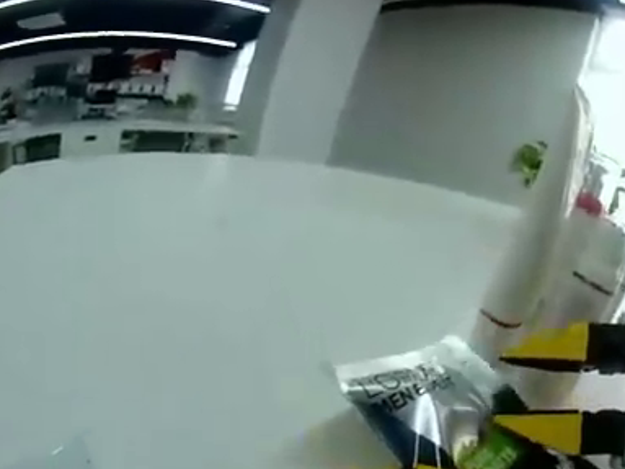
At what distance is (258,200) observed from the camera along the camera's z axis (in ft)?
1.511

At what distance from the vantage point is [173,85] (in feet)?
13.665

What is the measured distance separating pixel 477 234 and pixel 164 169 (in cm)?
57.8

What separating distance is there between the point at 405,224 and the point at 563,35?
2604 mm

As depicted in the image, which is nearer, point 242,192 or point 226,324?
point 226,324

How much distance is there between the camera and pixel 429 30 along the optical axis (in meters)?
2.749

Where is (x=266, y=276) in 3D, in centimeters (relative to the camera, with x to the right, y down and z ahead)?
(-3.3, 2.9, 24.8)

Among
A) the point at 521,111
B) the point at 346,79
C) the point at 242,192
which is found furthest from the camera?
the point at 346,79

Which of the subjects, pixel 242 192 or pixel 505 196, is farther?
pixel 505 196

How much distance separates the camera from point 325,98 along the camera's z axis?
273.2 cm

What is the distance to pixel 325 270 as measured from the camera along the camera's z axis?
28.1 cm

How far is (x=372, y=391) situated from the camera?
0.130m

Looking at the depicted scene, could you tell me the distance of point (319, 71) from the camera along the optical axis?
2599 millimetres

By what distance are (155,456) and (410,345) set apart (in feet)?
0.508

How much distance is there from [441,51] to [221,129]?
194.4cm

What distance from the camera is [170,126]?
89.00 inches

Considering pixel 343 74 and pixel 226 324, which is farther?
pixel 343 74

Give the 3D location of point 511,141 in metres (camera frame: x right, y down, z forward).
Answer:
(1.384, -0.752, 2.183)

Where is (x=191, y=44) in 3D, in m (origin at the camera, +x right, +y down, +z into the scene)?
(-1.795, -2.633, 4.072)

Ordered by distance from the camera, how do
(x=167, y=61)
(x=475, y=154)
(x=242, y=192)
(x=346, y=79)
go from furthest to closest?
(x=167, y=61)
(x=346, y=79)
(x=475, y=154)
(x=242, y=192)

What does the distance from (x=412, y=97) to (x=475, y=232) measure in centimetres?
267.2

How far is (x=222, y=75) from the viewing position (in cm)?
442.7

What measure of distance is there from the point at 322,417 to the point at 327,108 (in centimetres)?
287.9
